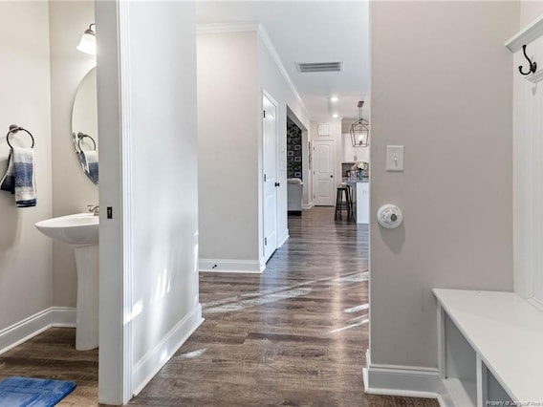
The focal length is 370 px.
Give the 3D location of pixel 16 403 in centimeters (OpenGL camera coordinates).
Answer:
(-116, -91, -173)

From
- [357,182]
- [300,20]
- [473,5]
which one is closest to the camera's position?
[473,5]

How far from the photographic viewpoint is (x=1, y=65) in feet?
7.46

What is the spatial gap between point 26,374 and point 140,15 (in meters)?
1.96

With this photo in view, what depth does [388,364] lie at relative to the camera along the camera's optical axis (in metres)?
1.78

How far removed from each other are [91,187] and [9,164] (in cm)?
48

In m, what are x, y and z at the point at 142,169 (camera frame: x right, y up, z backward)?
(-0.64, 0.17, -1.89)

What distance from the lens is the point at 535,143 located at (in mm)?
1478

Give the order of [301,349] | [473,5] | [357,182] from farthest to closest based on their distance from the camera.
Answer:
[357,182] → [301,349] → [473,5]

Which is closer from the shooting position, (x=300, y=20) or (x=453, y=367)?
(x=453, y=367)

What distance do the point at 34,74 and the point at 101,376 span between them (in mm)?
1968

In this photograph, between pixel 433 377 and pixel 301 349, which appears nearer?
pixel 433 377

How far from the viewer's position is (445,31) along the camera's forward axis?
1.68 m

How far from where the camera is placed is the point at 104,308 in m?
1.74

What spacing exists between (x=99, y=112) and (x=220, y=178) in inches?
93.6

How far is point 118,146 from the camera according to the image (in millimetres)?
1707

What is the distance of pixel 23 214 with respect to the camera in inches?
96.4

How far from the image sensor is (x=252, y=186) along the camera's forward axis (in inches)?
157

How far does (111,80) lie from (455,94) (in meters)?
1.57

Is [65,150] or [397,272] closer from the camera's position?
[397,272]

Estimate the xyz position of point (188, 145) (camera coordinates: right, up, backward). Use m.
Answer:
(-0.57, 0.40, -2.58)

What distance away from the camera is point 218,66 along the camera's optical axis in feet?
13.1

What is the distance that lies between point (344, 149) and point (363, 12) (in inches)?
309
